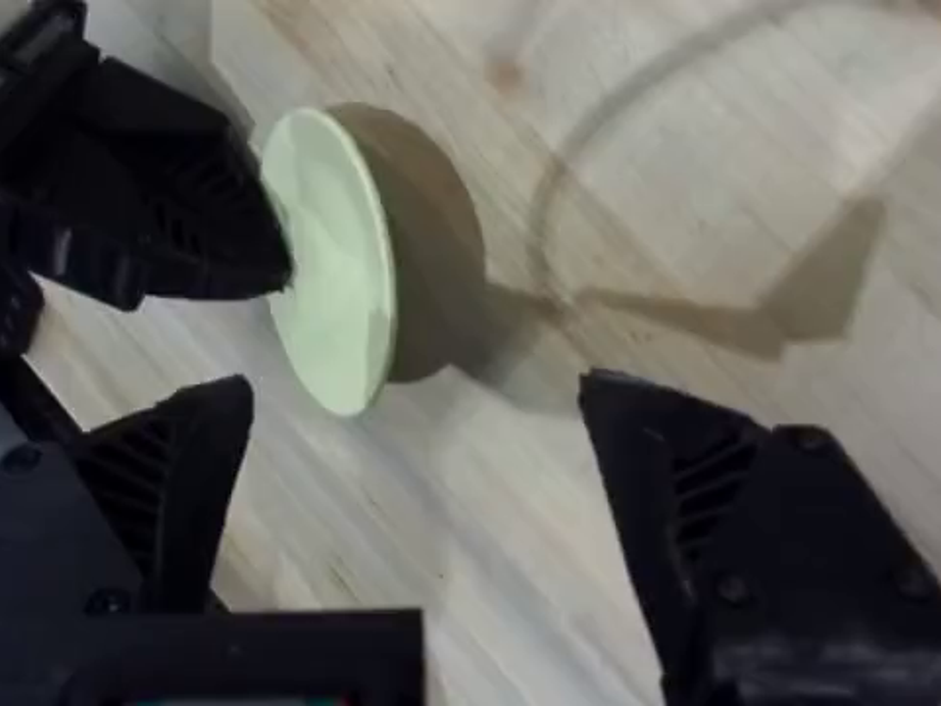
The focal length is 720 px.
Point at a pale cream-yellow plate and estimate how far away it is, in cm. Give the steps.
Pixel: (336, 302)
Edges: (322, 113), (340, 414)
Span in the image = sqrt((340 - 322)**2 + (414 - 113)**2) = 302 px
Actual span ~ 11.4 cm
Depth = focal length * actual span / span in the image = 720 * 11.4 / 302 = 27.2 cm
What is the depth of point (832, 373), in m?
0.214
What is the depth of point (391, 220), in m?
0.279
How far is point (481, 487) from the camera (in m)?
0.304
